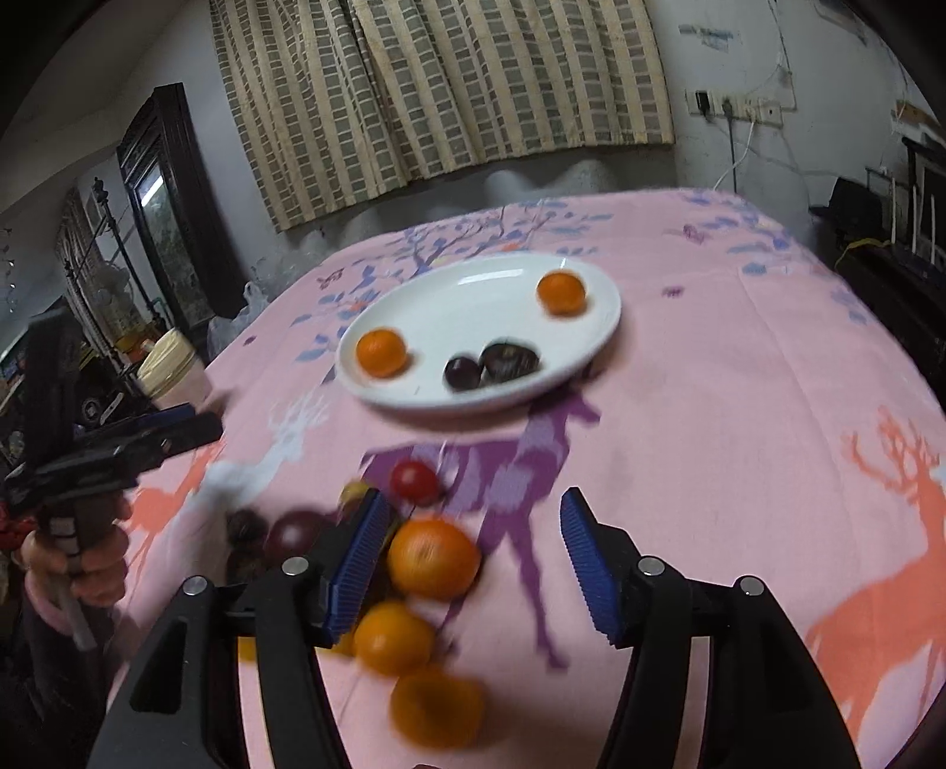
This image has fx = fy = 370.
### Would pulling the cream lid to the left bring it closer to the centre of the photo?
No.

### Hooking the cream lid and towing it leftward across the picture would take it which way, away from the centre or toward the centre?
Away from the centre.

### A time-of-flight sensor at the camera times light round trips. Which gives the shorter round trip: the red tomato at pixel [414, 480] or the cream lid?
The red tomato.

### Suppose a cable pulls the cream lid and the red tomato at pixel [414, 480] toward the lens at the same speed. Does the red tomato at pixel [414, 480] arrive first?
Yes.

